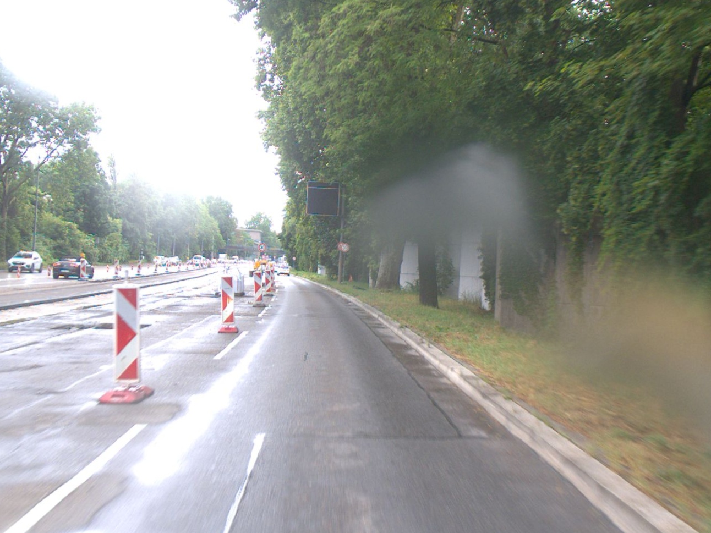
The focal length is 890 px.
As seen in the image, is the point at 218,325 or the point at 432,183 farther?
the point at 432,183

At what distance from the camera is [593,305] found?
2027 centimetres

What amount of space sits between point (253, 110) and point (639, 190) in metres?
64.8

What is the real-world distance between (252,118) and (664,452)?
72677 millimetres

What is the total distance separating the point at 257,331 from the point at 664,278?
9.39 m

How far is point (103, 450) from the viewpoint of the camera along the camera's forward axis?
7.24 meters

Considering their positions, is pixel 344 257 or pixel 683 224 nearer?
pixel 683 224

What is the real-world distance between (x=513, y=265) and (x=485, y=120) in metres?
5.66

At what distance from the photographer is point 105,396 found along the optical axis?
32.8 feet

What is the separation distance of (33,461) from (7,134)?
68587mm

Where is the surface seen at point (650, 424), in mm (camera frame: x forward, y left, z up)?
(8136, -2693, -1375)

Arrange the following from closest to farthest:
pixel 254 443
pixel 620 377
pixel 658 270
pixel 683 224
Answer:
pixel 254 443, pixel 620 377, pixel 683 224, pixel 658 270

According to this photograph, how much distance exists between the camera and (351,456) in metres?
7.17

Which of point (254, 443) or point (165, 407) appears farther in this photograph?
point (165, 407)

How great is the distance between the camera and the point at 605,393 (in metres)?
9.82

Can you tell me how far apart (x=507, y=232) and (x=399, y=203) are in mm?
6238

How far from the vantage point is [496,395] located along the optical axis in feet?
32.0

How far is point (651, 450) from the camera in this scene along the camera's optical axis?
6896 millimetres

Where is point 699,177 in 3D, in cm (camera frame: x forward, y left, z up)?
(1350, -523, 129)

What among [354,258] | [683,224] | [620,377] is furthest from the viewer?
[354,258]

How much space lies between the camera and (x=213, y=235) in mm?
20437

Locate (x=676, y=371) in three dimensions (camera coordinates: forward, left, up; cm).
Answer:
(1401, -505, -157)

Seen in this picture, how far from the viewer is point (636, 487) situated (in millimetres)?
5747
